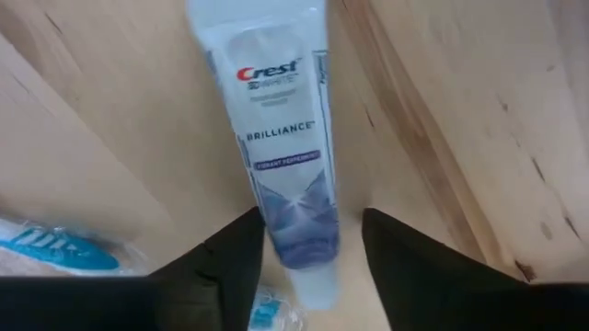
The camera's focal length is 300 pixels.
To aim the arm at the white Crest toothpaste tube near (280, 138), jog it 13 mm to the left and 36 mm up.
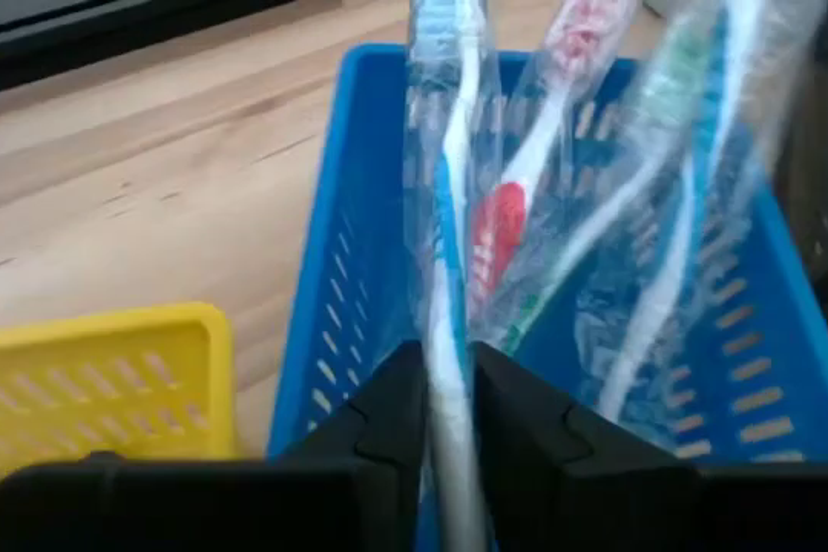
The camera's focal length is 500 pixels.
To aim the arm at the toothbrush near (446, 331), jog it 2 mm to the left and 16 mm up.
